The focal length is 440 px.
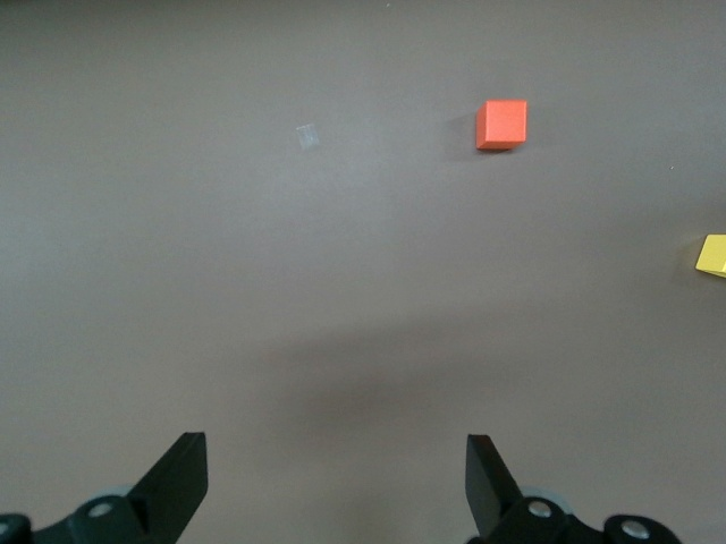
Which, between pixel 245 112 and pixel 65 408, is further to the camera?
pixel 65 408

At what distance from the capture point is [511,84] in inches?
22.28

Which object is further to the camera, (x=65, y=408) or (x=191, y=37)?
(x=65, y=408)

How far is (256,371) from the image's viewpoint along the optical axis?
60.8 cm

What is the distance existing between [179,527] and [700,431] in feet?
2.405

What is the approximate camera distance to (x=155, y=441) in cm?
61.9

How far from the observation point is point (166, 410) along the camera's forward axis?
614 millimetres

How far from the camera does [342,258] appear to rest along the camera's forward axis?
591 millimetres

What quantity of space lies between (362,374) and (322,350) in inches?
2.52

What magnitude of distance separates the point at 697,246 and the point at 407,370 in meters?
0.425

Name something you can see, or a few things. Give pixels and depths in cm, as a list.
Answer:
- table [334,441]: 61.8 cm

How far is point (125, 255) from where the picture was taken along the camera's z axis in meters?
0.590

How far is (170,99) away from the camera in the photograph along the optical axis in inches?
22.36

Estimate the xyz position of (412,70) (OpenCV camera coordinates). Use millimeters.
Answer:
(59, -266, 564)

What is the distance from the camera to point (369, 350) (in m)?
0.604

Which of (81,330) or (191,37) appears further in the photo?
(81,330)

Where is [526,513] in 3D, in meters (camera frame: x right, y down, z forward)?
(0.038, 0.056, 0.103)

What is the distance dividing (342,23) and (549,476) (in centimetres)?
68.0
